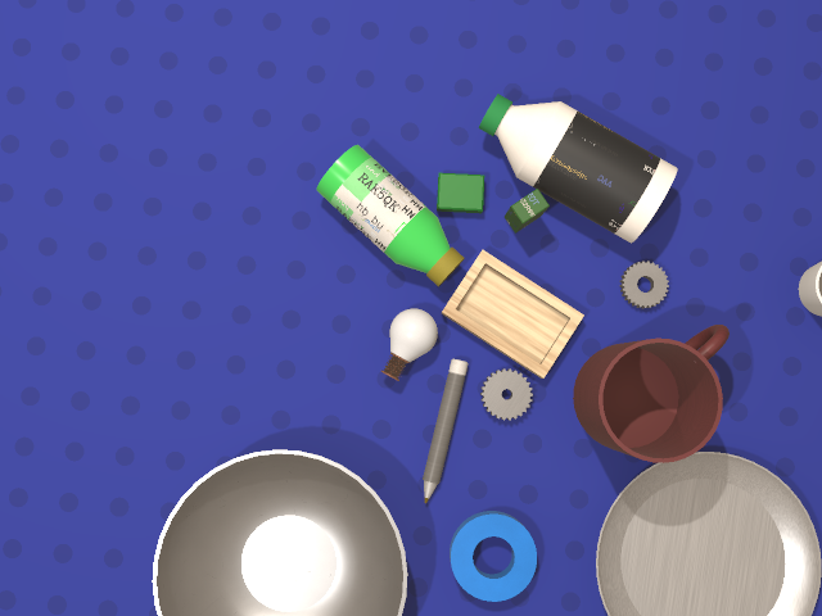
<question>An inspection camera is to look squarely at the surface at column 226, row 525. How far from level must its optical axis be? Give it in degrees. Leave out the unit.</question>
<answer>56</answer>
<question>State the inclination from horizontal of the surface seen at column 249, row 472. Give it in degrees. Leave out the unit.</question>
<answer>56</answer>
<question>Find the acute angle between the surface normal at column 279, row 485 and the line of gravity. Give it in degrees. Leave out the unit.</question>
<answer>38</answer>
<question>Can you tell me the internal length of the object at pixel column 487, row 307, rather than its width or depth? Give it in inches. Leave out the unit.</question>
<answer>3</answer>
